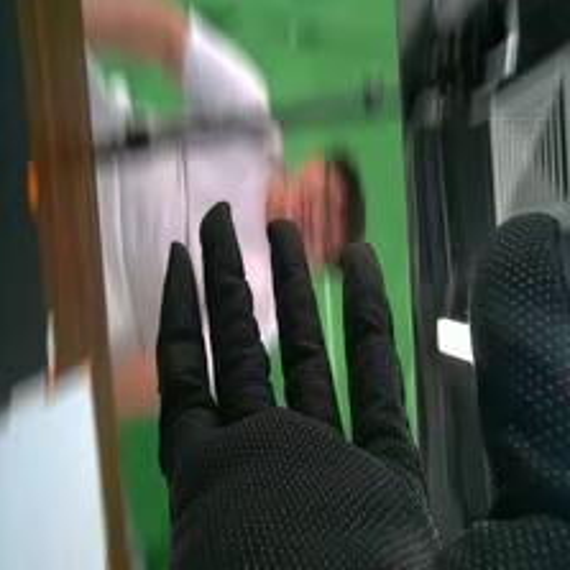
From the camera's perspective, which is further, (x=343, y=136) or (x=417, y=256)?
(x=417, y=256)

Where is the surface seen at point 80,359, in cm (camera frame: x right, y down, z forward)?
(-24.8, 5.1, 34.9)

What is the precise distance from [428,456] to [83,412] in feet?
8.93

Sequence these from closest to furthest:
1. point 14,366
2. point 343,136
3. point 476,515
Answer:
point 14,366
point 343,136
point 476,515

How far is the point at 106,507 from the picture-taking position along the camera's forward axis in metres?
0.37

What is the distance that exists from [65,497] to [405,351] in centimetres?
140.7

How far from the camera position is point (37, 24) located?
0.32 metres

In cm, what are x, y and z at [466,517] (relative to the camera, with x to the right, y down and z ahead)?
(150.6, 108.7, 237.5)

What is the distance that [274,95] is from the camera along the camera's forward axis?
1.36 metres

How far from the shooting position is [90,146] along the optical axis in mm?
408

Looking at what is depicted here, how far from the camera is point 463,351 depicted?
2.22m

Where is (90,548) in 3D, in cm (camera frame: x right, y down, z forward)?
(-22.7, 17.3, 33.6)

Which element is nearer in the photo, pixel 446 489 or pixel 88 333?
pixel 88 333

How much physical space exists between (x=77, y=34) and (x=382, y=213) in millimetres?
1322

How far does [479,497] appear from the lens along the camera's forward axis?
225.6cm

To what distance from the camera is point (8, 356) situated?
250 mm

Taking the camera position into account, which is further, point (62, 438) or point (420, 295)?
point (420, 295)

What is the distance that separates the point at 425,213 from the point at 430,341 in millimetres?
643

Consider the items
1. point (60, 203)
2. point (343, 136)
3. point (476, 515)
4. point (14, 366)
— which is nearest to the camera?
point (14, 366)

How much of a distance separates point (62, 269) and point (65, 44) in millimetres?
170

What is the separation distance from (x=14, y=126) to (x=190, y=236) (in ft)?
1.59

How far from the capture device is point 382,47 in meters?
1.44

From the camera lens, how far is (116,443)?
0.42 metres
